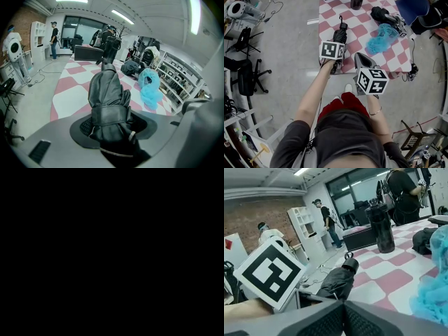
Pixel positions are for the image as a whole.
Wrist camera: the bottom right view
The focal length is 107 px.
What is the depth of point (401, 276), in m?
0.264
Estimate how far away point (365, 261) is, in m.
0.420
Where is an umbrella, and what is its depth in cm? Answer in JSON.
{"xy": [333, 282], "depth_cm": 20.7}
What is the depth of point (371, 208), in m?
0.358
